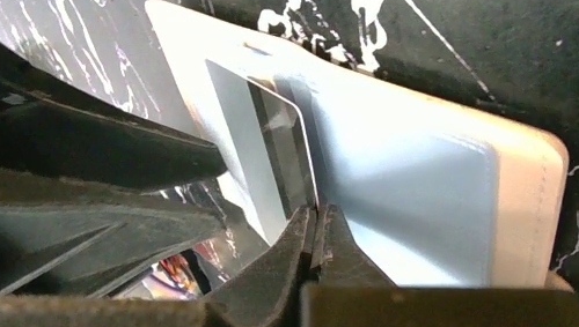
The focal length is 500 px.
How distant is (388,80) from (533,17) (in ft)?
0.141

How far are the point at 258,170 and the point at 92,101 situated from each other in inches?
2.77

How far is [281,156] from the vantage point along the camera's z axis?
0.563ft

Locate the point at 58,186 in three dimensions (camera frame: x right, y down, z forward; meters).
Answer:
(-0.074, 0.007, 0.170)

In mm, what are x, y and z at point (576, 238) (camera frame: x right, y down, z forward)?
(62, 16, 103)

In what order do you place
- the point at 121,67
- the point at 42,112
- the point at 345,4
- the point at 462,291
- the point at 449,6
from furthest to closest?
the point at 121,67
the point at 42,112
the point at 345,4
the point at 449,6
the point at 462,291

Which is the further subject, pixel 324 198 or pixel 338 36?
pixel 324 198

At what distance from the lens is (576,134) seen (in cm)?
9.0

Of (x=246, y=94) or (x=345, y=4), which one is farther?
(x=246, y=94)

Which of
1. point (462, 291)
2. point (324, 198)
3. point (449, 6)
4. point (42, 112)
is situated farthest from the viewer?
point (42, 112)

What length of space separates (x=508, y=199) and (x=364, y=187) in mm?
49

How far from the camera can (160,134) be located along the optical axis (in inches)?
8.05

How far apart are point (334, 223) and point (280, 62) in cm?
5.2

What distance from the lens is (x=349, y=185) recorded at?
151 mm

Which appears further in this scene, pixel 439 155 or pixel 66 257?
pixel 66 257

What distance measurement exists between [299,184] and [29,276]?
96mm

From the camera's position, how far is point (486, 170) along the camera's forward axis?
0.105 meters

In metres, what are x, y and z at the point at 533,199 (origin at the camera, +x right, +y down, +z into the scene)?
(0.050, 0.007, 0.098)

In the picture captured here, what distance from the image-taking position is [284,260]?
98 mm

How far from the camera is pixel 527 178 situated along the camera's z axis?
0.318 ft

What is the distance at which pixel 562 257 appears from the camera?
0.357ft

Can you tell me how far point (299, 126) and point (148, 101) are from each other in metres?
0.153

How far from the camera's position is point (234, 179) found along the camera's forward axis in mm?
214
